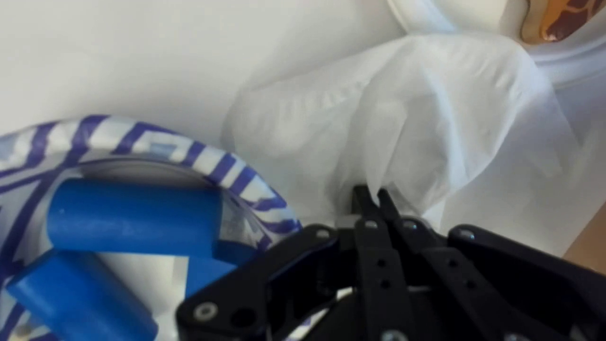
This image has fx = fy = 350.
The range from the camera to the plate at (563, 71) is 15.9 centimetres.
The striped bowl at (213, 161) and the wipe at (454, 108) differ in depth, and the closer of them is the striped bowl.
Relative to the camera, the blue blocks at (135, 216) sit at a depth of 13.5 centimetres.
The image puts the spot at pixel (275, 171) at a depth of 15.9 centimetres.
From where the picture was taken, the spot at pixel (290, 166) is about 15.8 centimetres away.
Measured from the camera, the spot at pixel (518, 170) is 17.8 centimetres away.
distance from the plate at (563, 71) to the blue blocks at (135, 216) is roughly 19.6 centimetres
